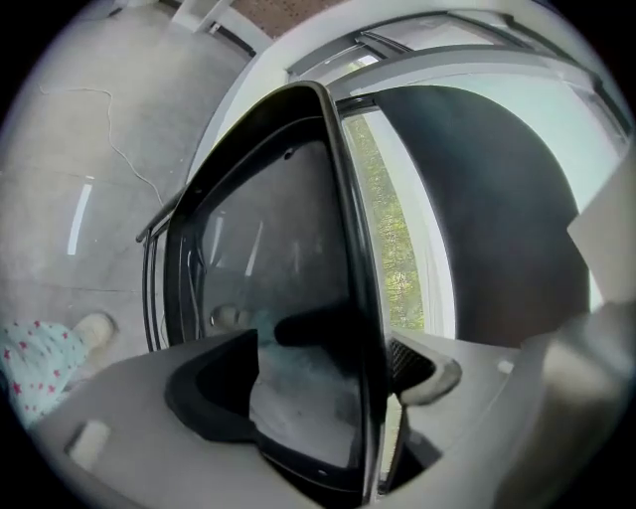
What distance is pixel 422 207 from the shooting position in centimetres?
35.4

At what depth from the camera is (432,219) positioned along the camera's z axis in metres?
0.338

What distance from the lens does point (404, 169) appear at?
38.7 centimetres

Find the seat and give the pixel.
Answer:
(278,278)

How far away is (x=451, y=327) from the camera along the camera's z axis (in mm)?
280

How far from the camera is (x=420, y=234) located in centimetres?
35.3

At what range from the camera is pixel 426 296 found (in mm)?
328

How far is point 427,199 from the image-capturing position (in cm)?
34.7

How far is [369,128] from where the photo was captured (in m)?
0.460
